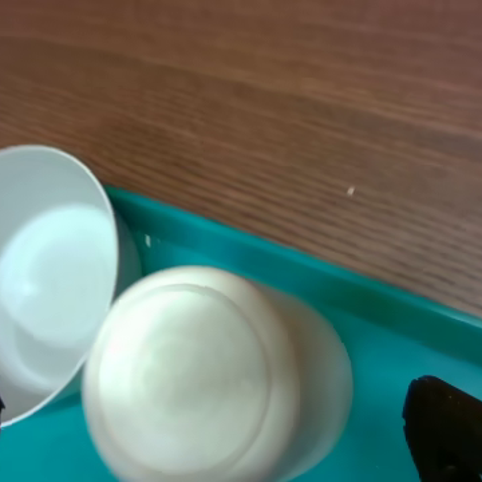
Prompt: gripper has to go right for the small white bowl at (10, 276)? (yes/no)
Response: no

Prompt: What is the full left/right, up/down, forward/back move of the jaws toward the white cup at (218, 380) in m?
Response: 0.004 m right, 0.001 m up and 0.005 m forward in the hand's frame.

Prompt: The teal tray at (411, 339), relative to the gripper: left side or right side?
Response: Going by the photo, right.

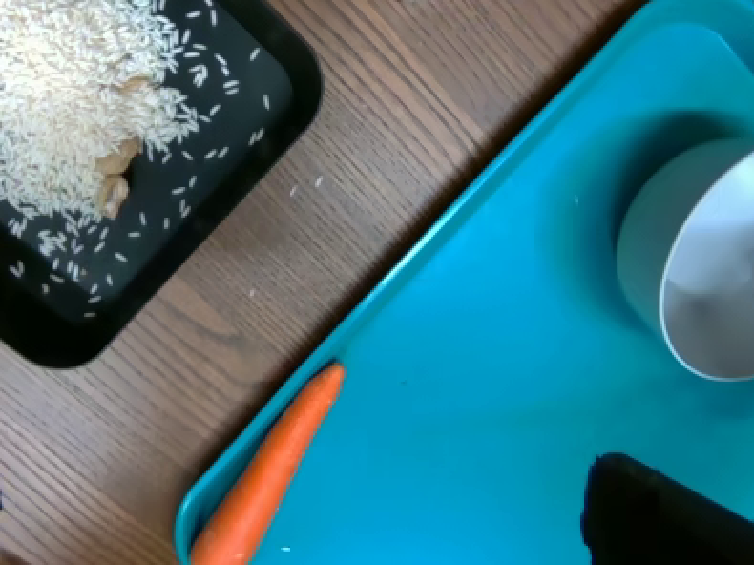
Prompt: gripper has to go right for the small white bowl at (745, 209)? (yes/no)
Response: yes

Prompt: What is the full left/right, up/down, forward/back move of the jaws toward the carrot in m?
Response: 0.033 m left, 0.202 m down and 0.153 m forward in the hand's frame.

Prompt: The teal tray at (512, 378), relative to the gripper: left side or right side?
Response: Going by the photo, right.

